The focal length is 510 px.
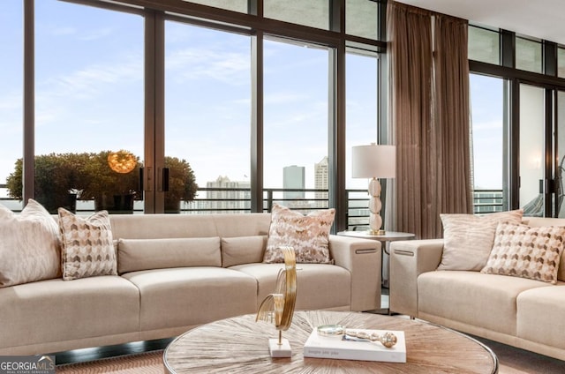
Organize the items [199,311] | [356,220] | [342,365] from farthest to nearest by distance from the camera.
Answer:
[356,220] > [199,311] > [342,365]

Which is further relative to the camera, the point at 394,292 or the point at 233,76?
the point at 233,76

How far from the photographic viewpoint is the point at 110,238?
3.26 metres

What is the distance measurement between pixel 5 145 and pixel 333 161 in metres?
2.84

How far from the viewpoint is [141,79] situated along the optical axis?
13.6 ft

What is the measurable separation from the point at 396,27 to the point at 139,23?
8.35 feet

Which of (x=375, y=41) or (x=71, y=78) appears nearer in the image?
(x=71, y=78)

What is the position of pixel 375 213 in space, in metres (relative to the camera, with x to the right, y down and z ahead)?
(0.83, 0.24, 4.57)

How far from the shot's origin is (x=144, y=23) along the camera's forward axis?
13.5 ft

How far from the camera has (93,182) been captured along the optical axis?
4.27 metres

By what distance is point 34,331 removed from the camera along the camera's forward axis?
2615 millimetres

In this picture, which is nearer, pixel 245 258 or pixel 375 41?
pixel 245 258

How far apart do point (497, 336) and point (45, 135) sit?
3.61m

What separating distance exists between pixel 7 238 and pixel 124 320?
0.79 metres

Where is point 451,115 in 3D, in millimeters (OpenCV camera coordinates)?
(1812, -762, 5480)

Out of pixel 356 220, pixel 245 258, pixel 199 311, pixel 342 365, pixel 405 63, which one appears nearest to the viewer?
pixel 342 365

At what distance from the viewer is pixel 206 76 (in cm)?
543

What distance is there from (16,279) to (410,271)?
2526mm

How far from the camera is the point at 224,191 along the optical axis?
5.74 meters

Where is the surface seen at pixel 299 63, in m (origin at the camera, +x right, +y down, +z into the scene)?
(0.21, -1.48, 6.14)

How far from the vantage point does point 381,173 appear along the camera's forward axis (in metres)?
4.39

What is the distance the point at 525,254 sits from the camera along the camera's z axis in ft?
10.7

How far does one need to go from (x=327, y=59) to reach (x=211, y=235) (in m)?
2.33
